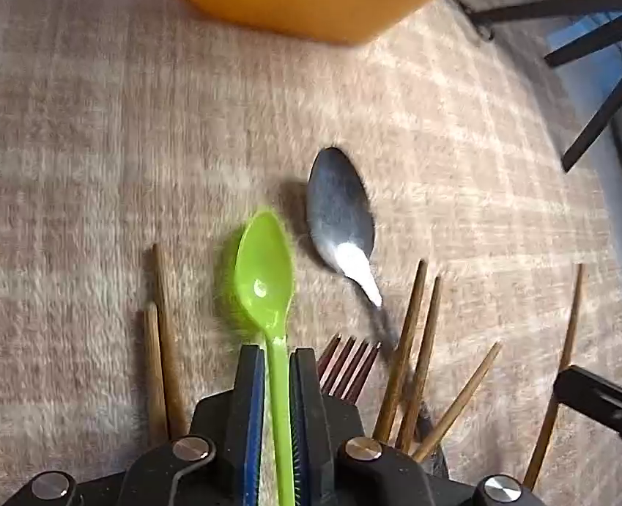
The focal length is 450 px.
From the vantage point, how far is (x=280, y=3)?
0.562 feet

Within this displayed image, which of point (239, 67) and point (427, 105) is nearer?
point (239, 67)

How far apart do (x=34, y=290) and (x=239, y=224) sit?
75 millimetres

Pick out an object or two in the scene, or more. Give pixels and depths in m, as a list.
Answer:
- fork (349, 363): 0.168 m
- lime-green plastic spoon (265, 275): 0.156 m
- metal spoon (340, 216): 0.175 m

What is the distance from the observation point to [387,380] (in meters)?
0.184

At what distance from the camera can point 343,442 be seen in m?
0.085

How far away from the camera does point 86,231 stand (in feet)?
0.427

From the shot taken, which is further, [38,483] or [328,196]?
[328,196]

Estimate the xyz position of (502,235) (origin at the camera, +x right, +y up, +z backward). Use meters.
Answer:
(0.117, 0.010, -0.258)

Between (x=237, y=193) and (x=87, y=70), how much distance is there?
0.240 ft

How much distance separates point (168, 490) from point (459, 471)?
178 mm

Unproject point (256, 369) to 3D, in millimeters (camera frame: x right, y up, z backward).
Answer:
(-13, -28, -107)

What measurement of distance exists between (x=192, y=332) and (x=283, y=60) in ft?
0.416

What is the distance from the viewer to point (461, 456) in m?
0.200

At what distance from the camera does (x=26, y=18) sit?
0.422 feet

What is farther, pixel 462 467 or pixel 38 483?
pixel 462 467

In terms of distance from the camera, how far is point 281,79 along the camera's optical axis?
18.9 centimetres

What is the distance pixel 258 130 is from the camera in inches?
6.90
